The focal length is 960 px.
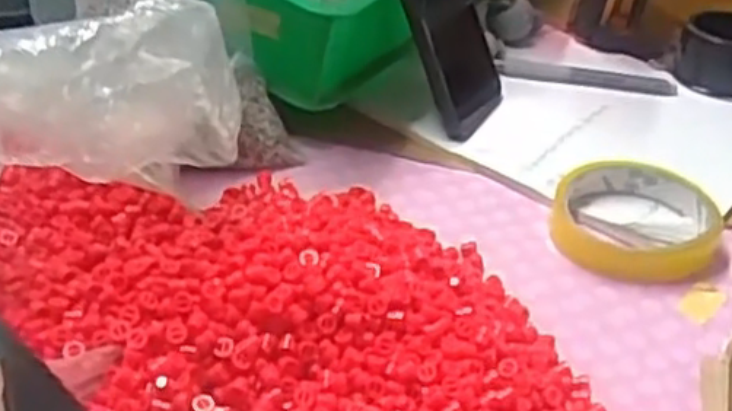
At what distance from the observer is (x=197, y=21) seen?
0.488 metres

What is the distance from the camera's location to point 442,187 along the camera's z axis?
2.049 ft

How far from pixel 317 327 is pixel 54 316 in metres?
0.124

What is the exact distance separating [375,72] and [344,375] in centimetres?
29.2

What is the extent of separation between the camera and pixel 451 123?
2.183ft

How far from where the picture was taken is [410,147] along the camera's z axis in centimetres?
65.1

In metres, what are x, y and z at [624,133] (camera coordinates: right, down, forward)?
(0.190, -0.053, 0.714)

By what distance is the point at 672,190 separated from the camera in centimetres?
60.1

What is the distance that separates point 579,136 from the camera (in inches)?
26.75

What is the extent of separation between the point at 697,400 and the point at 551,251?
0.397 ft

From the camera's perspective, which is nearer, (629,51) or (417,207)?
(417,207)

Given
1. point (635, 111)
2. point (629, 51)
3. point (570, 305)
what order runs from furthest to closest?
point (629, 51) → point (635, 111) → point (570, 305)

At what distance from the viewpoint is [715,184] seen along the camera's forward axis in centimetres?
74.4

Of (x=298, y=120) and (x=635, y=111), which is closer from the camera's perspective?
(x=298, y=120)

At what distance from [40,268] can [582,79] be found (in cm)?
43.2

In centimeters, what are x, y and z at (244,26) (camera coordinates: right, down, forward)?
(-8.2, -12.0, 64.2)

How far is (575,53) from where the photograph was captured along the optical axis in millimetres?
771

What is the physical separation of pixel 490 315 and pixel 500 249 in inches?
2.93

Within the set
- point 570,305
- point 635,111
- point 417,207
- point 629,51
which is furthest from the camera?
point 629,51

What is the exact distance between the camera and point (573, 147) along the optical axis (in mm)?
671

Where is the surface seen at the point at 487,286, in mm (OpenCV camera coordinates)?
(65, 44, 522)

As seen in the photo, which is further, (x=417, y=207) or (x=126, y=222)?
(x=417, y=207)

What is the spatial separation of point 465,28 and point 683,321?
1.198ft
